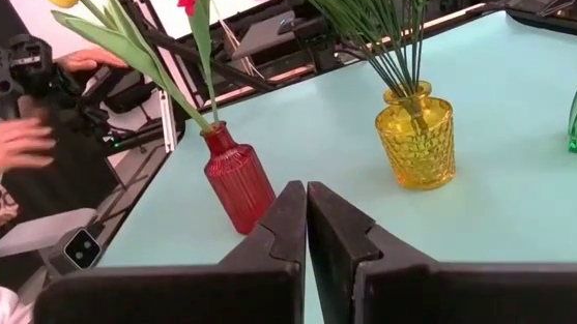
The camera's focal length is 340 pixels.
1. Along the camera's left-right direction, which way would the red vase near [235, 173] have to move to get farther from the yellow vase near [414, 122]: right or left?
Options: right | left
left
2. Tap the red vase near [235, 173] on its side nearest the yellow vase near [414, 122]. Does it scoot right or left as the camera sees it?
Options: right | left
left
